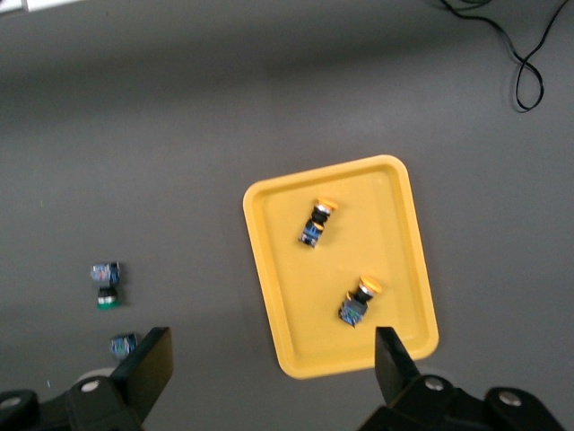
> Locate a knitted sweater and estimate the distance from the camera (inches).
Not in the image.
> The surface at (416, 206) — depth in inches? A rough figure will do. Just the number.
22
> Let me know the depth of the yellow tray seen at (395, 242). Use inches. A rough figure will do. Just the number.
23
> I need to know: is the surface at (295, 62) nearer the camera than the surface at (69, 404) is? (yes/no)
No.
